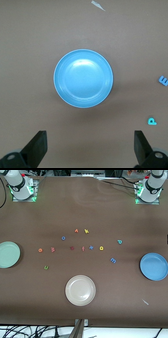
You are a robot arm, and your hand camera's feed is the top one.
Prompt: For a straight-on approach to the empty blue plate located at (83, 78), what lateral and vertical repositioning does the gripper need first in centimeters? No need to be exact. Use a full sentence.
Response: The gripper is lined up with the empty blue plate located at (83, 78) once it moves 5 centimeters left and 3 centimeters up.

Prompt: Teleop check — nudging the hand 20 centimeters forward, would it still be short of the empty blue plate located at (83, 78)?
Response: Yes.

